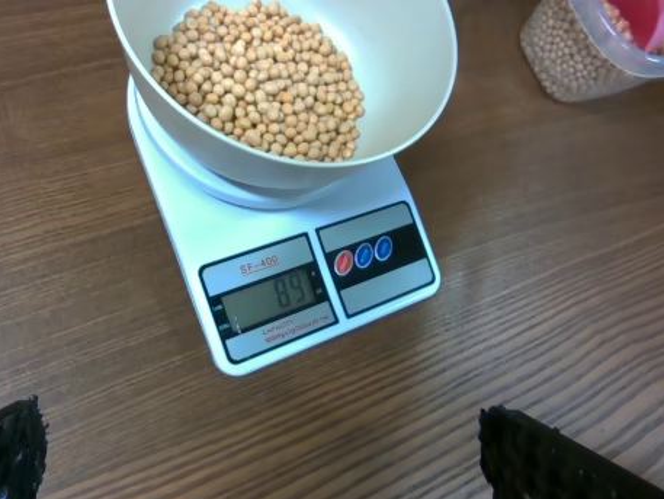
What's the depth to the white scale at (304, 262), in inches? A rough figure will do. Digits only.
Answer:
11
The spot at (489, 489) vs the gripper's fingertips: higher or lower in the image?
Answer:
lower
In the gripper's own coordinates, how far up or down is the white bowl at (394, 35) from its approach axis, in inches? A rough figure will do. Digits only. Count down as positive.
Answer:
-3
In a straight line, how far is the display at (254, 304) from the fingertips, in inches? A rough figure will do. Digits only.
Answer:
6
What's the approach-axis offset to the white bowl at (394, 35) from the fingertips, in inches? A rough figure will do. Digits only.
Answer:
9
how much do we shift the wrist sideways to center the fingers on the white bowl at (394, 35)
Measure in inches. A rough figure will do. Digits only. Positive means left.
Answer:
-3
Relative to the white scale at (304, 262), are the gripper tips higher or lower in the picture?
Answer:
lower
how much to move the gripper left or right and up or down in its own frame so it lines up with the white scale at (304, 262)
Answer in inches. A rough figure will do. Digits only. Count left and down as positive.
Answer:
(-1, 2)
